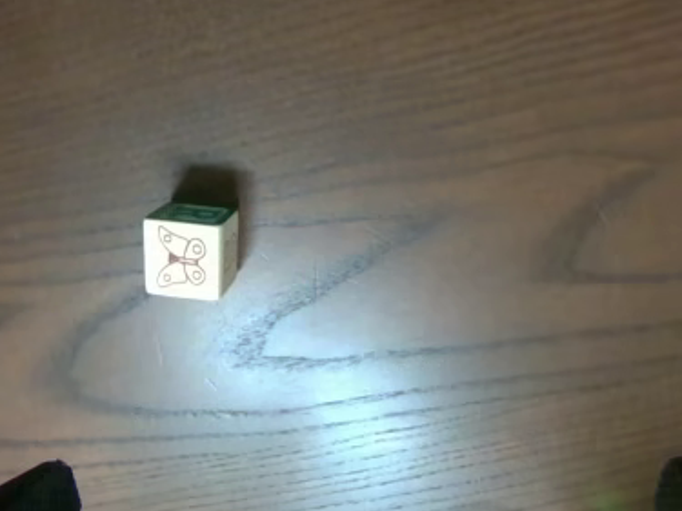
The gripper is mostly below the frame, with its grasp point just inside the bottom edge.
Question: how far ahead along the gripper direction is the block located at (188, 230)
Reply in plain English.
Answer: About 13.6 cm.

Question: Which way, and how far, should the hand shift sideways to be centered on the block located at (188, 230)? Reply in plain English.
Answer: 6.4 cm left.

